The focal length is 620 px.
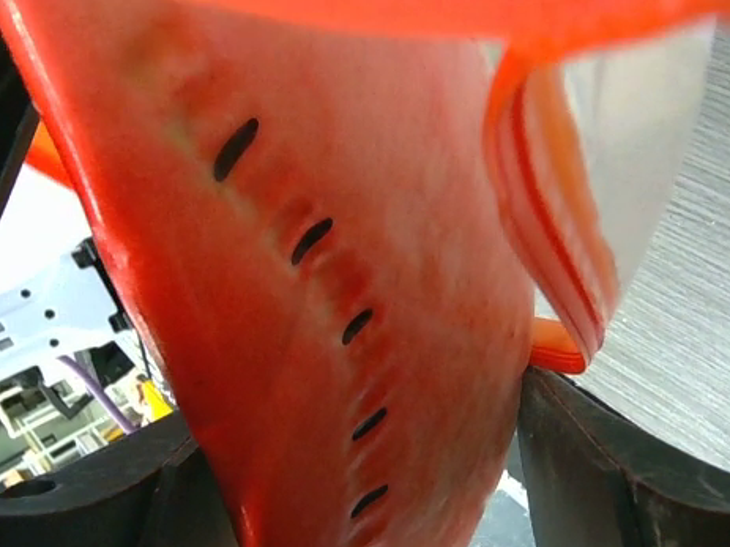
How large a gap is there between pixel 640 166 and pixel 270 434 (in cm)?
22.4

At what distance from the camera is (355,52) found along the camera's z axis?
86 millimetres

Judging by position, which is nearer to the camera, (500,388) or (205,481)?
(205,481)

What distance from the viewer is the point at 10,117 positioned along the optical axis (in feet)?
0.377

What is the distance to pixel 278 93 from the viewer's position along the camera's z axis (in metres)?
0.078

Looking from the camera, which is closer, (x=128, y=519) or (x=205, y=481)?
(x=128, y=519)

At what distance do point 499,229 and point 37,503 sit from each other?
8.3cm

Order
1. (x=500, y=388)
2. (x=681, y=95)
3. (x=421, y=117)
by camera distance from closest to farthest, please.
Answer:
1. (x=421, y=117)
2. (x=500, y=388)
3. (x=681, y=95)

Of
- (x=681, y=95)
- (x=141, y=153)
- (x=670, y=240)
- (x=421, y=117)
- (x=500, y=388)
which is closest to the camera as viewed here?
(x=141, y=153)

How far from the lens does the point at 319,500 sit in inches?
3.84

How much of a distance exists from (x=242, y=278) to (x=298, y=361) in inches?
0.62

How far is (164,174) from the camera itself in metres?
0.070

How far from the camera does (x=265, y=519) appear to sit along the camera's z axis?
9.1 cm

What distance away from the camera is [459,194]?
104 mm

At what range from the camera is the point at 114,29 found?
2.48 inches

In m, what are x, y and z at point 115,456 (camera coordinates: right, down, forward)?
(-0.035, 0.026, 0.089)

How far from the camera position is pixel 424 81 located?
96mm

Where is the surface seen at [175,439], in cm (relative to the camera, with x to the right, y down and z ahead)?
(-2.9, 2.5, 9.6)

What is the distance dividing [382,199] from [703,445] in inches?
11.06

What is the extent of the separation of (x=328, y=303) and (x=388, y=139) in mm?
26

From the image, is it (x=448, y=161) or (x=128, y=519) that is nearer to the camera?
(x=128, y=519)

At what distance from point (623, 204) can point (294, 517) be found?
0.229m

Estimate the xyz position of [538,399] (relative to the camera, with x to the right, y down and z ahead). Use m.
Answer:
(0.035, 0.026, 0.123)
